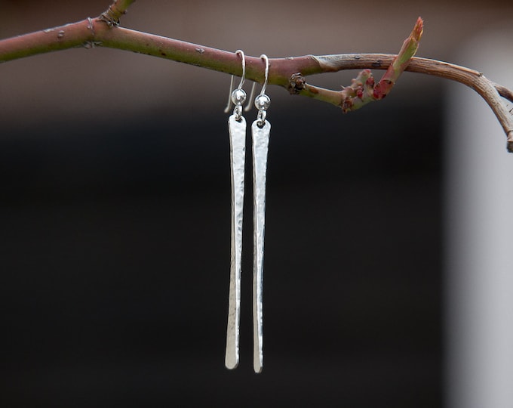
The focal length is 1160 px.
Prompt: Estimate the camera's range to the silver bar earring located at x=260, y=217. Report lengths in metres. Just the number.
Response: 0.268

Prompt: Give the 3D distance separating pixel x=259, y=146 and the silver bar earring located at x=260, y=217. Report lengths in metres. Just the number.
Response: 0.017

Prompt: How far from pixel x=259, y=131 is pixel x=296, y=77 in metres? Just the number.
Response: 0.018

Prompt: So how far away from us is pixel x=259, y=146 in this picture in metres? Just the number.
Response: 0.270

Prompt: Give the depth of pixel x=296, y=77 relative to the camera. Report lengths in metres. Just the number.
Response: 0.258

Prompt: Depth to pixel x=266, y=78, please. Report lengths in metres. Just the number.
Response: 0.258

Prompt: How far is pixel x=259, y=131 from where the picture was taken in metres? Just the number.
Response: 0.270

